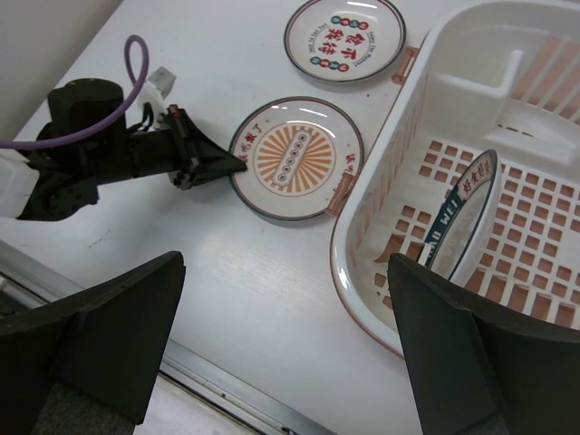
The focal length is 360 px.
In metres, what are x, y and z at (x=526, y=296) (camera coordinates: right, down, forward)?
(0.260, 0.093, 0.401)

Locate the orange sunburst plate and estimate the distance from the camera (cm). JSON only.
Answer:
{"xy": [294, 159], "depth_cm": 53.2}

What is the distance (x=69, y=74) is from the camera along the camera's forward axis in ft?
2.15

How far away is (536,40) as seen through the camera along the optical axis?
407 mm

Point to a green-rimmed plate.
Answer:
(464, 213)

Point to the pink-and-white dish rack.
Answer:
[381,204]

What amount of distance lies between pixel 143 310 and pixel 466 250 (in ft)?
0.75

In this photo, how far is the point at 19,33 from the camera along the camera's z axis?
1.933ft

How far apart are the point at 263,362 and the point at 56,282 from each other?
331 millimetres

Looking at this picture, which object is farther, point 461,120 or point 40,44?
point 40,44

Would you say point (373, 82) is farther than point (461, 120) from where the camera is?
Yes

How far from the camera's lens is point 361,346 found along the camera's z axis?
1.431ft

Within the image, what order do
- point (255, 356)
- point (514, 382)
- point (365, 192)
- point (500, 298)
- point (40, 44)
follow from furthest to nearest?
point (40, 44) > point (255, 356) > point (500, 298) > point (365, 192) > point (514, 382)

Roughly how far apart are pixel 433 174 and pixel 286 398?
1.141ft

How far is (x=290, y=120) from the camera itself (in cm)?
55.7

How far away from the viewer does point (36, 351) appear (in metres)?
0.07

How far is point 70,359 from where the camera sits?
0.251ft

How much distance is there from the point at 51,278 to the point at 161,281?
51.2 cm

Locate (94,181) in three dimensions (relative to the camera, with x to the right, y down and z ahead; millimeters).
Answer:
(-224, -37, 390)

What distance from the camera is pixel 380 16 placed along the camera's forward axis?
23.47 inches
